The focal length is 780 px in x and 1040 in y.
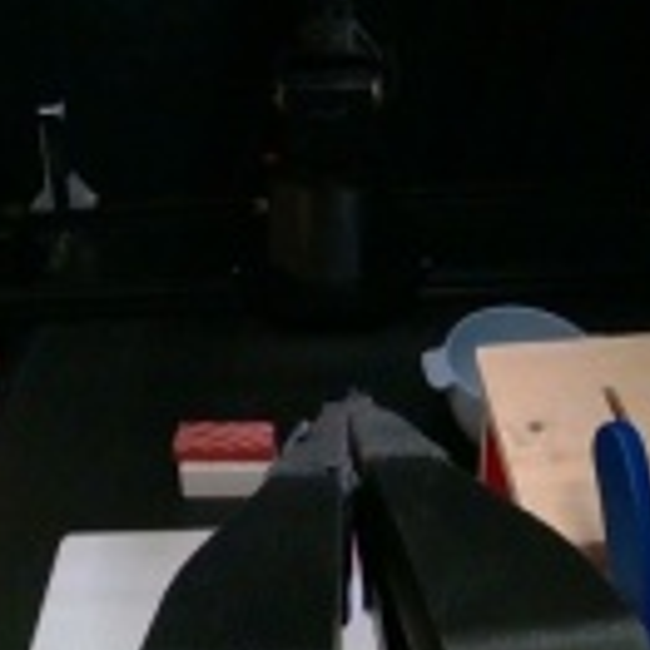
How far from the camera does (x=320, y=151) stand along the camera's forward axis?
661 mm

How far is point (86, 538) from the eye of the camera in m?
0.536

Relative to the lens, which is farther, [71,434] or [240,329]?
[240,329]

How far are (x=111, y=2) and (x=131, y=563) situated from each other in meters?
0.485

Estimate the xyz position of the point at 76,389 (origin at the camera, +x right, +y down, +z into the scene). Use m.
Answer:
(-0.214, 0.042, 0.663)

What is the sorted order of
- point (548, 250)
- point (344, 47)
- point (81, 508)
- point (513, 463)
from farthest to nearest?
point (548, 250) > point (344, 47) > point (81, 508) > point (513, 463)

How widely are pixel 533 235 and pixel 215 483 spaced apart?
44.2 centimetres

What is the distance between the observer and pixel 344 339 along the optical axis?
2.340 feet

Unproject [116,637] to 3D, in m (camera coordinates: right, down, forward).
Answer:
(-0.130, 0.146, 0.478)

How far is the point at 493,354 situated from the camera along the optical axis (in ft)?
1.596

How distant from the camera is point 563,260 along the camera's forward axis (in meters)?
0.803

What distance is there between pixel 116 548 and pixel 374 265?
30.0cm

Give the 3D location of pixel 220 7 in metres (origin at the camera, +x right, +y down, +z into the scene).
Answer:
(-0.110, -0.250, 0.822)

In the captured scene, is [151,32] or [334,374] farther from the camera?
[151,32]

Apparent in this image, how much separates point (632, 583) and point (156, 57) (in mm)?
658

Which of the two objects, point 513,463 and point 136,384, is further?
point 136,384

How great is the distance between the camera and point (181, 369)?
2.236 ft

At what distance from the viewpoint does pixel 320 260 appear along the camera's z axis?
0.687 metres

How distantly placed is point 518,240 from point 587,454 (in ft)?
1.408

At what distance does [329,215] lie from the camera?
0.679 metres

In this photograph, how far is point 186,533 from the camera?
54.2cm

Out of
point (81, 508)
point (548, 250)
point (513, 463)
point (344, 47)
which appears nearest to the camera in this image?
point (513, 463)

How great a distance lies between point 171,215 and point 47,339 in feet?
0.716
